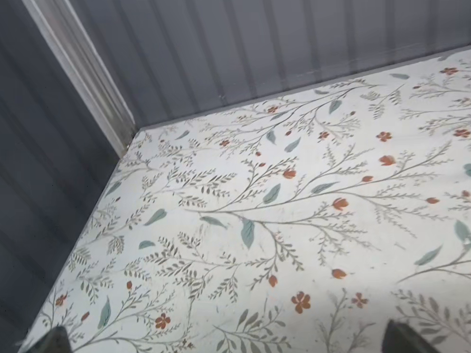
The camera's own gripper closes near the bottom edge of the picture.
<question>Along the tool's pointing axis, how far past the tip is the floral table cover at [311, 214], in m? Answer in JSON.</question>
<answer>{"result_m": 0.206}</answer>
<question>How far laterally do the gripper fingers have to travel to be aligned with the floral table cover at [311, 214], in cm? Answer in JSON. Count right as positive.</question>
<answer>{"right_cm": 8.8}</answer>
